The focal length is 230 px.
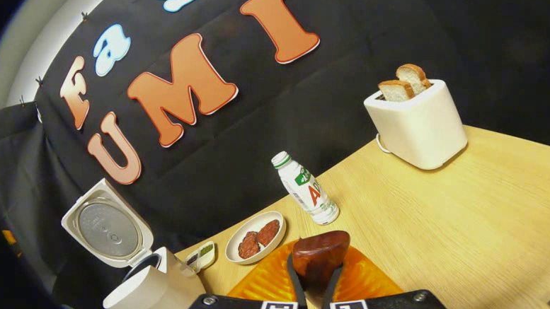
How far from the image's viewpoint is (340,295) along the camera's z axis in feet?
0.252

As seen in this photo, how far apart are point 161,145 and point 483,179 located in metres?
0.915

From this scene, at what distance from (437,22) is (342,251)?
2.989 ft

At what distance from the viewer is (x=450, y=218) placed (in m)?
0.238

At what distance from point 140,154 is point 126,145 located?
8.3 cm

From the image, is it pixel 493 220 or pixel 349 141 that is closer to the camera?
pixel 493 220

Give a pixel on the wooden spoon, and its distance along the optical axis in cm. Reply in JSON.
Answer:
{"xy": [320, 254], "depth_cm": 9.7}

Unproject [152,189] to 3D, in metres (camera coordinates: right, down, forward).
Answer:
(-0.517, 0.170, 0.840)

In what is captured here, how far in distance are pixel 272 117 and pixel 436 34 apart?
69.9 centimetres

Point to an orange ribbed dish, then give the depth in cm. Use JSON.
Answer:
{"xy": [267, 279], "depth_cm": 9.1}

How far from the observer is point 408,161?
40.8 centimetres

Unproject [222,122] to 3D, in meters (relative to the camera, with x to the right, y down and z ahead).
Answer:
(-0.175, -0.116, 0.731)

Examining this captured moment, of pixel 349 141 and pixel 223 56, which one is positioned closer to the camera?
pixel 223 56

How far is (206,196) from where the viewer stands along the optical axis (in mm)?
830

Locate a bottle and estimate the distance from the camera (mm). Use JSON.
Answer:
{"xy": [309, 190], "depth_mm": 424}

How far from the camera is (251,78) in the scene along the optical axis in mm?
680

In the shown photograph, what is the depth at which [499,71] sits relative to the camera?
40.2 cm

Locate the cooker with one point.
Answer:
(153, 293)

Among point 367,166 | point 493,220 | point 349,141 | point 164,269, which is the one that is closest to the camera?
point 493,220

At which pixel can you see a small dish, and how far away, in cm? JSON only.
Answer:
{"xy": [200, 254], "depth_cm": 66.0}

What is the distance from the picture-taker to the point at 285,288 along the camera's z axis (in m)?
0.084

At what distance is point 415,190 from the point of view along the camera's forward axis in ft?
1.136
